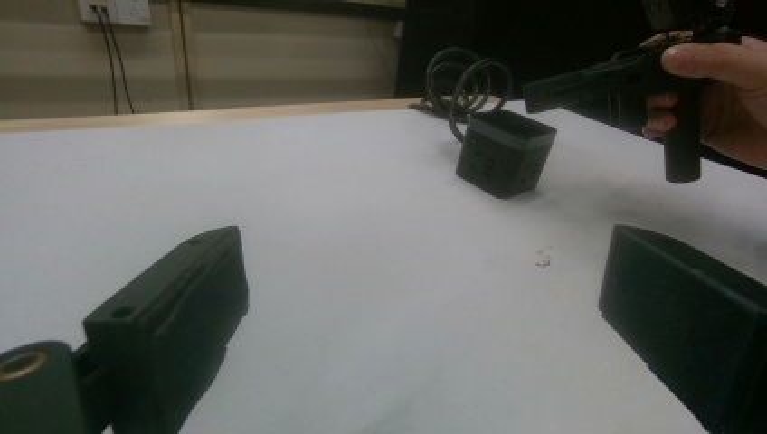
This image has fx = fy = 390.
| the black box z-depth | 31.8 cm |
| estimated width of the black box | 7.4 cm |
